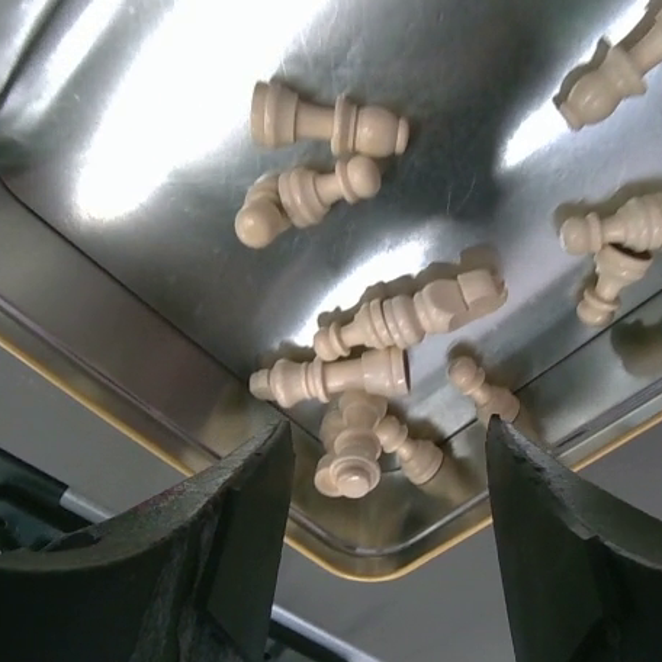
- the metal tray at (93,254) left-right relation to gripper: left
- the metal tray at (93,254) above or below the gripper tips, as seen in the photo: above
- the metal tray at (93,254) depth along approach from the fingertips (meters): 0.065
